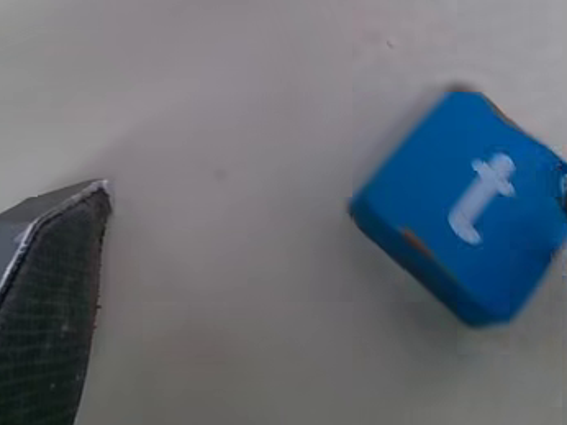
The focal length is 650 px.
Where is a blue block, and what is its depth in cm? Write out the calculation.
Position in the image: (461, 207)
Edge pixels: (403, 143), (544, 268)
Size in pixels = √((544 − 403)² + (268 − 143)²) = 188 px
Actual size ≈ 2.9 cm
Depth = focal length × actual size ÷ size in pixels = 650 × 2.9 ÷ 188 = 10.0 cm
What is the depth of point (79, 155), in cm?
10.8
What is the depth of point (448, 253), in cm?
10.0
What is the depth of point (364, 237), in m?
0.11
